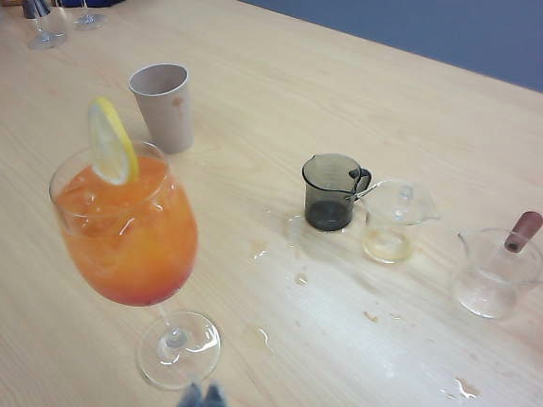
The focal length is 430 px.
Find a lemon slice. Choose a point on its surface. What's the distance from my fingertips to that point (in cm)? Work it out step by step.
Where the fingertips would meet: pixel (204, 393), depth ≈ 9.6 cm
Lemon slice: pixel (114, 158), depth ≈ 24.4 cm
Ahead = object depth - fingertip depth = 24.4 - 9.6 = 14.8 cm
Right of the fingertips ≈ -6.5 cm
Down from the fingertips ≈ -7.5 cm
Distance = √(ahead² + right² + down²) = √(14.8² + (-6.5)² + (-7.5)²) = 17.8 cm
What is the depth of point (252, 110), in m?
0.63
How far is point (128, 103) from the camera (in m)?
0.67
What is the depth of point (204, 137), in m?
0.60
